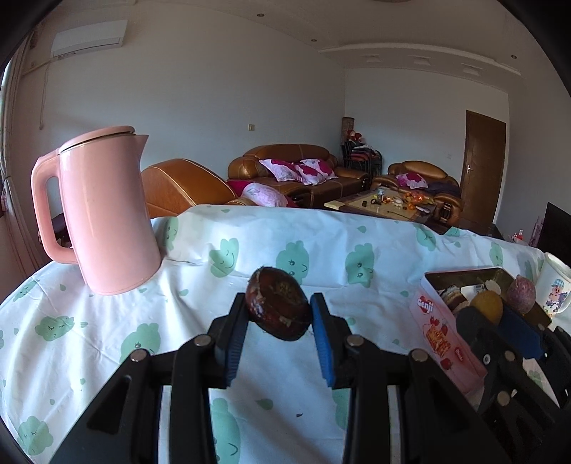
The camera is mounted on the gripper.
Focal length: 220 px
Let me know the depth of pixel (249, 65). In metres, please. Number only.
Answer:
2.13
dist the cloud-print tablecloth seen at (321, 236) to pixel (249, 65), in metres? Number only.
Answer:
3.00
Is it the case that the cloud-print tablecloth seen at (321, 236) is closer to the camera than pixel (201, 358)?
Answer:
No
